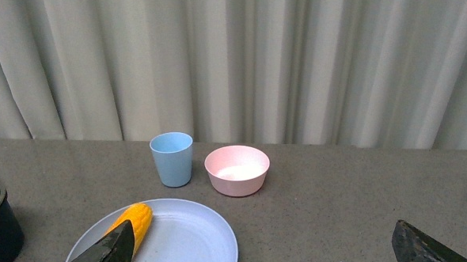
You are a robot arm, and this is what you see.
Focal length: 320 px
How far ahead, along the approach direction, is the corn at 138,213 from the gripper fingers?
287 millimetres

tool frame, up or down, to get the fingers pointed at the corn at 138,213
down

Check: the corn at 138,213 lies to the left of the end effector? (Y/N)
Y

